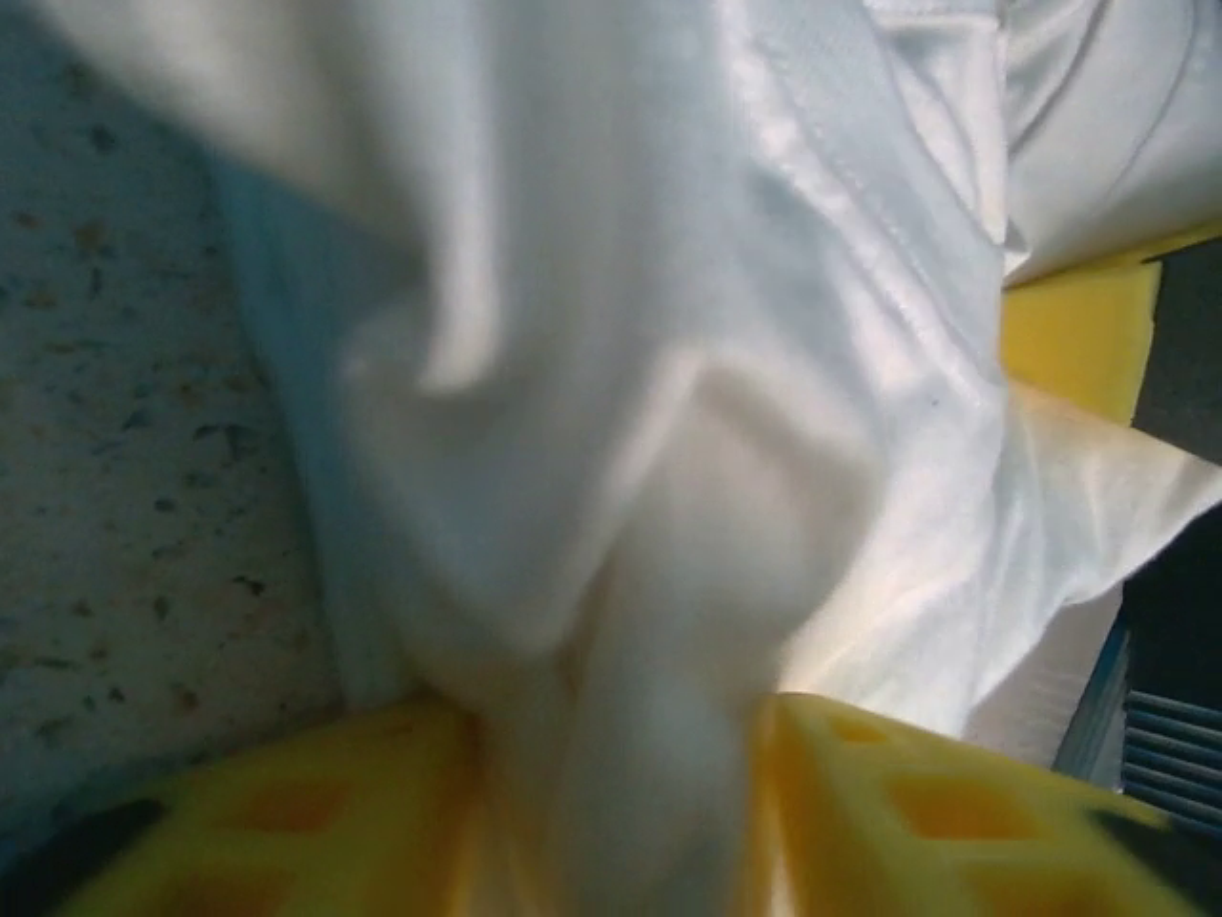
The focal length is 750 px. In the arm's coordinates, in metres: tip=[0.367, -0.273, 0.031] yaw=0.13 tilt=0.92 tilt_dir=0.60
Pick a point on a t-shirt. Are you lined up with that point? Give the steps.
T-shirt: pixel (611, 574)
Where the gripper would land, going straight down: (620, 730)
Error right in the picture ≈ -0.012 m
Error up in the picture ≈ 0.024 m
Picture right, in the arm's axes = (cos(yaw), sin(yaw)) = (cos(0.13), sin(0.13)) = (0.992, 0.130)
Picture up, in the arm's axes = (-sin(yaw), cos(yaw)) = (-0.130, 0.992)
Move = error right × picture right + error up × picture up = -0.012 × (0.992, 0.130) + 0.024 × (-0.130, 0.992) = (-0.015, 0.022) m
Goal = tip + move = (0.367, -0.273) + (-0.015, 0.022) = (0.352, -0.251) m
Distance to move = √((-0.015)² + 0.022²) = 0.027 m
Lined up (within 0.02 m)? 0.027 ≥ 0.02, so no
